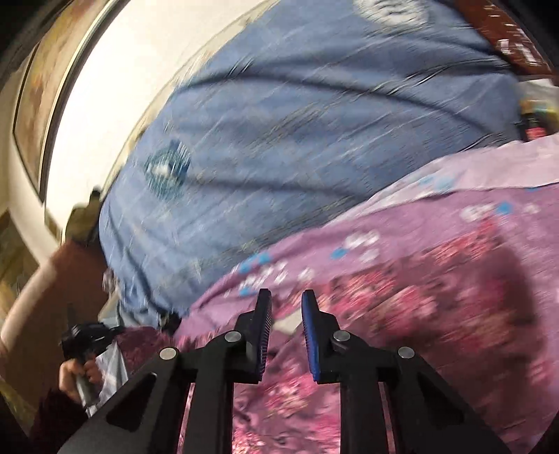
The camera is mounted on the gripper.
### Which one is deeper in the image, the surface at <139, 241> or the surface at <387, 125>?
the surface at <139, 241>

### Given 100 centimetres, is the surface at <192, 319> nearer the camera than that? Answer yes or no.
yes

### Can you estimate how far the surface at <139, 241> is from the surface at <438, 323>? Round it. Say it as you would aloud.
sixty-one centimetres

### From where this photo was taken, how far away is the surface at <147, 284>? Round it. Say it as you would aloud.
fifty-one centimetres

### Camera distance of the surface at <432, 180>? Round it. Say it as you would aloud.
twenty-one centimetres

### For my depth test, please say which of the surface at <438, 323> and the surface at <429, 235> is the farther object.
the surface at <429, 235>

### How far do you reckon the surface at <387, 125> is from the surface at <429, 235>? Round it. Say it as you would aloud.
sixteen centimetres

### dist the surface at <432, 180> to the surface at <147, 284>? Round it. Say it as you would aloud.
sixty-seven centimetres

